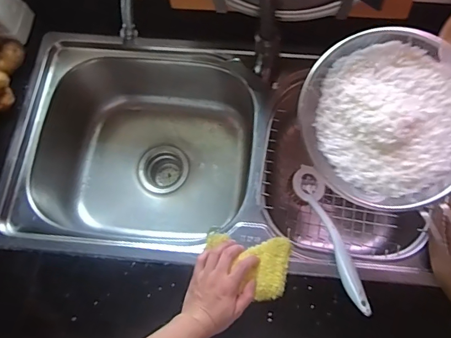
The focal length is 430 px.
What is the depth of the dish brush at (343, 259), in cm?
71.3
